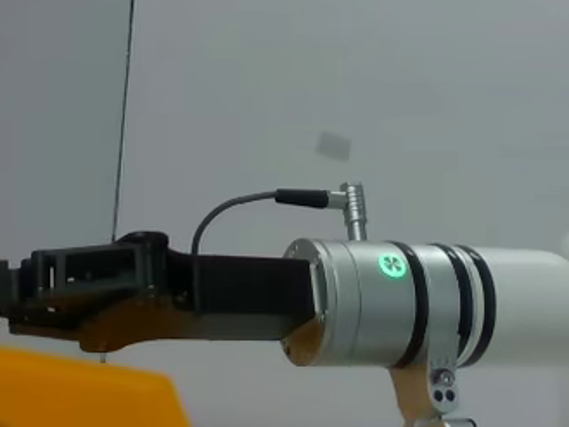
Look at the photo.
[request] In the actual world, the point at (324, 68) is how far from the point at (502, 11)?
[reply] approx. 15.4 centimetres
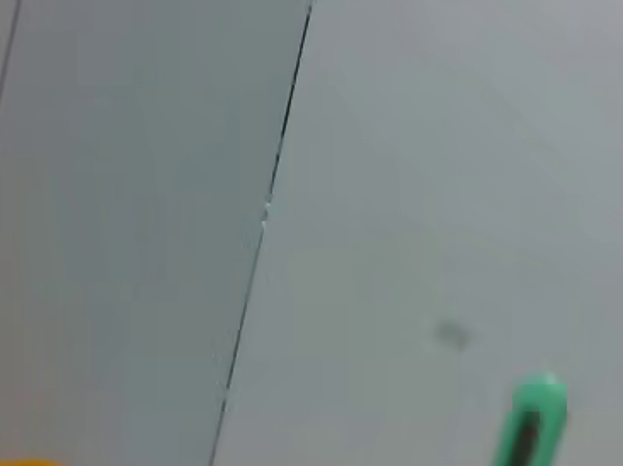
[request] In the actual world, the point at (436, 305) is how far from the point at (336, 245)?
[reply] approx. 11.0 centimetres
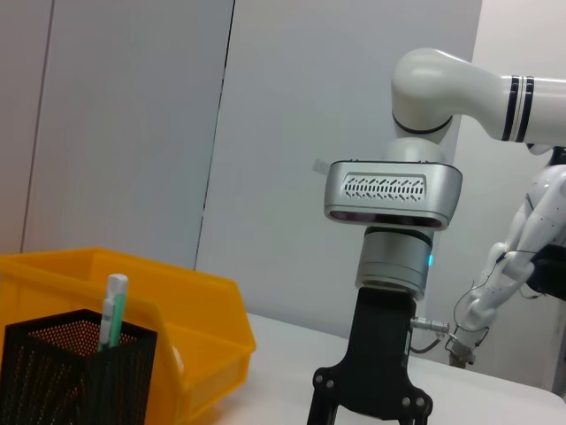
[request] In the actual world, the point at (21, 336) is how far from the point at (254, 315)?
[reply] approx. 58.8 centimetres
